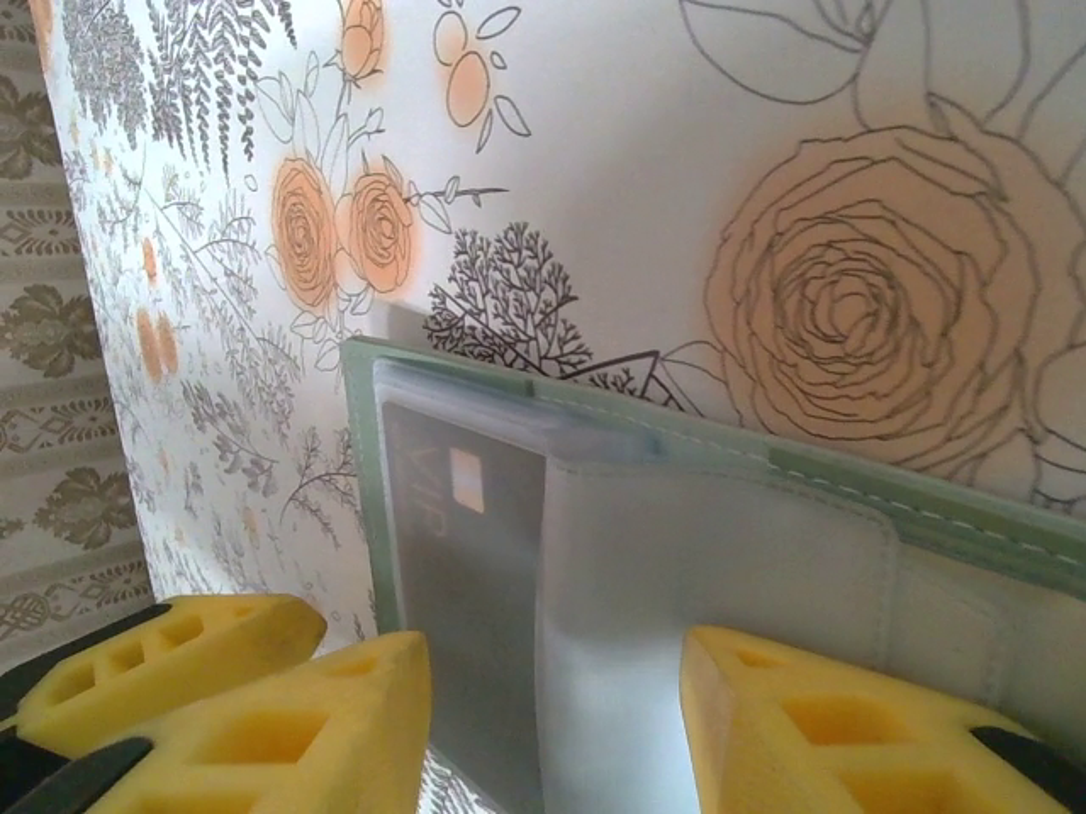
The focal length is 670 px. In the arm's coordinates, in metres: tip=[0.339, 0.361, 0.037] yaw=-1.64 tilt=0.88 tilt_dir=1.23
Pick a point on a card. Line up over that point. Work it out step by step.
Card: pixel (459, 560)
Going straight down, the gripper lands at: (597, 636)
Gap right in the image ≈ -0.035 m
Gap up in the image ≈ 0.001 m
Image right, in the arm's axes = (cos(yaw), sin(yaw)) = (cos(-1.64), sin(-1.64)) = (-0.069, -0.998)
Image up, in the arm's axes = (-sin(yaw), cos(yaw)) = (0.998, -0.069)
Move = gap right × image right + gap up × image up = -0.035 × (-0.069, -0.998) + 0.001 × (0.998, -0.069) = (0.003, 0.035) m
Goal = tip + move = (0.339, 0.361) + (0.003, 0.035) = (0.342, 0.396) m
Length of the move = √(0.003² + 0.035²) = 0.035 m
Lined up before moving (within 0.02 m)? 0.035 ≥ 0.02, so no
